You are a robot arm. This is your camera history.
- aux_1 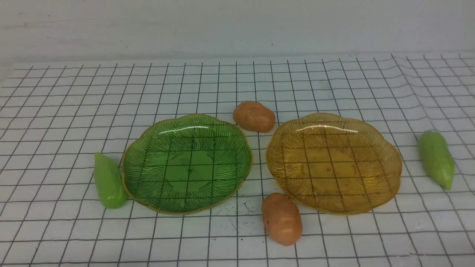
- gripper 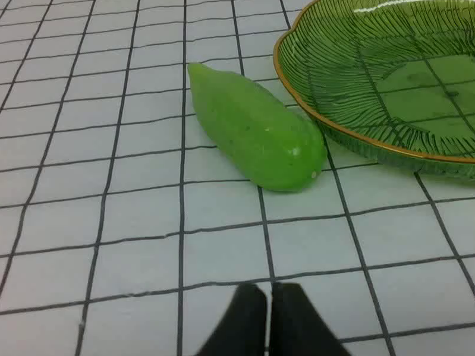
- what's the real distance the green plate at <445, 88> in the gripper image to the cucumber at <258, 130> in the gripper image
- 17.0cm
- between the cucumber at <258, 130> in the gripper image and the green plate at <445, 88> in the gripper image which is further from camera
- the green plate
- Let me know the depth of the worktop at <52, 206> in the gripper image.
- 33.2cm
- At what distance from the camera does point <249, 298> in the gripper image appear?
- 10.5cm
